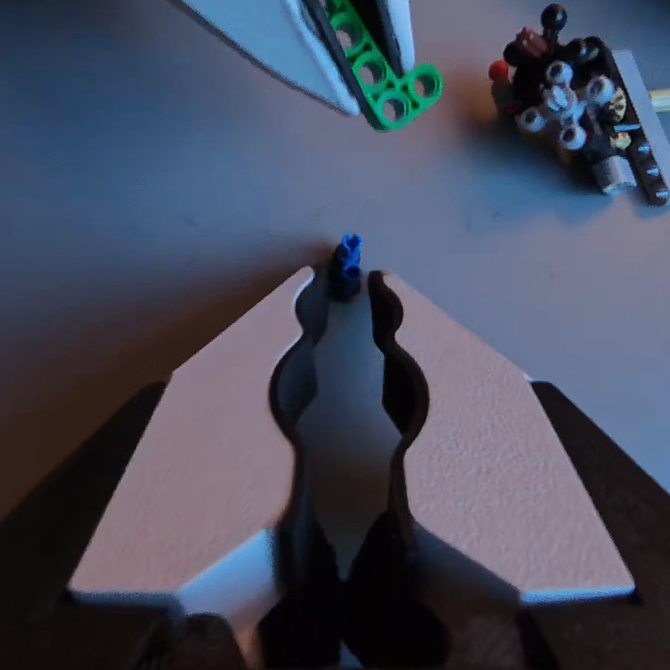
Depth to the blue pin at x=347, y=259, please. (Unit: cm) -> 14.5 cm
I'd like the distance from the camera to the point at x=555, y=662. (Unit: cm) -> 5.7 cm
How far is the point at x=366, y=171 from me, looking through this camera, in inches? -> 6.5 in
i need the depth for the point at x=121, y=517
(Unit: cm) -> 7.3 cm
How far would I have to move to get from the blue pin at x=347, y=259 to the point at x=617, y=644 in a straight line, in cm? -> 10.5 cm
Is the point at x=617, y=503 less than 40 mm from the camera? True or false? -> false
